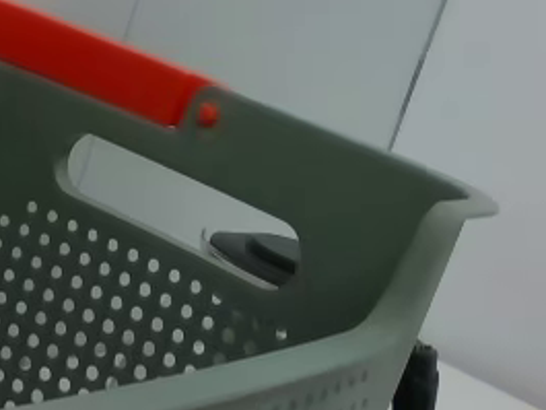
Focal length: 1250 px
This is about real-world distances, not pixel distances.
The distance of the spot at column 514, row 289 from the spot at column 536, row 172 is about 88mm.
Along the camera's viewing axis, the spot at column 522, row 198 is 943mm out.
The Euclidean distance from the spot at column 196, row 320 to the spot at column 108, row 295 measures 40mm.
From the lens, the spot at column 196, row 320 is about 471mm away.
